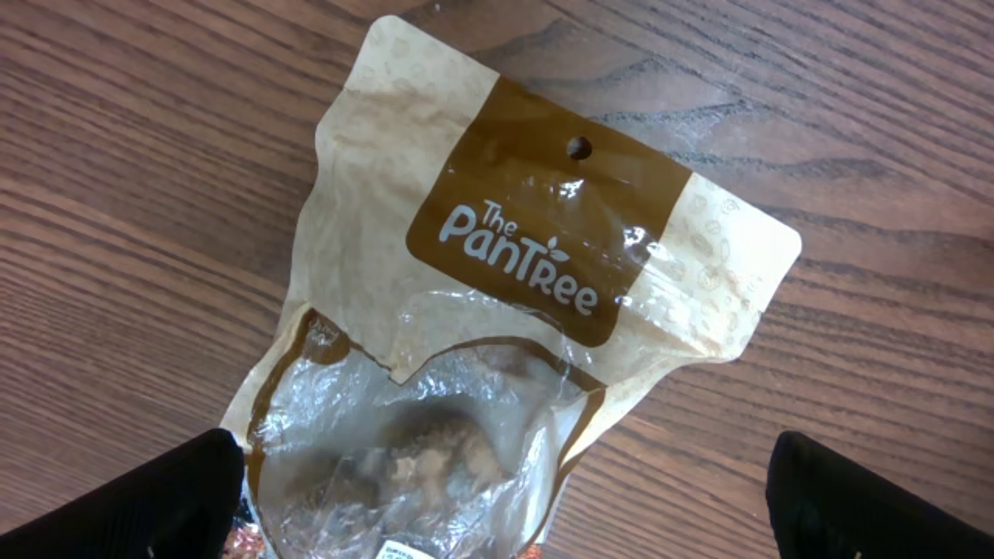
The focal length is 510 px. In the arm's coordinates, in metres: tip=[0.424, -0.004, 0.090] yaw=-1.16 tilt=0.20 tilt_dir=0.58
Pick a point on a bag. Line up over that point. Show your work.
Bag: at (530, 266)
Going straight down, the gripper lands at: (503, 332)
Gap right in the picture: about 0.009 m
Gap up in the picture: about 0.022 m
Picture right, in the arm's axes = (cos(yaw), sin(yaw)) = (cos(-1.16), sin(-1.16)) = (0.399, -0.917)
Picture up, in the arm's axes = (-sin(yaw), cos(yaw)) = (0.917, 0.399)
Move = gap right * picture right + gap up * picture up = 0.009 * (0.399, -0.917) + 0.022 * (0.917, 0.399) = (0.024, 0.001) m
New position = tip + move = (0.424, -0.004) + (0.024, 0.001) = (0.448, -0.003) m
Distance to move = sqrt(0.024^2 + 0.001^2) = 0.024 m
Lined up before moving (within 0.02 m)? 0.024 >= 0.02, so no
